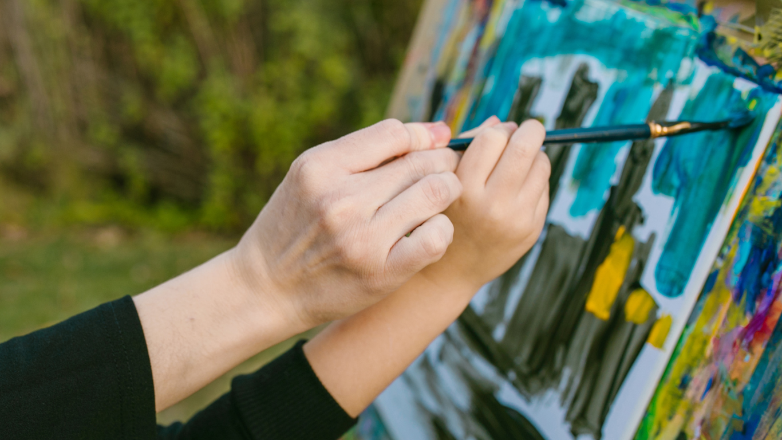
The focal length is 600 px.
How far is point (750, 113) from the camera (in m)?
0.32
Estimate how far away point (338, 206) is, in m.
0.30
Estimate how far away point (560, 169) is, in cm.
44.5
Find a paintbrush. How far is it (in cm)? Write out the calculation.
Location: (626, 130)
Opposite edges: (448, 145), (751, 121)
Apparent span = √((751 - 448)² + (145 - 121)²) = 304 px
True span ≈ 17.0 cm
Distance = focal length × true span / apparent span = 600 × 17.0 / 304 = 33.6 cm
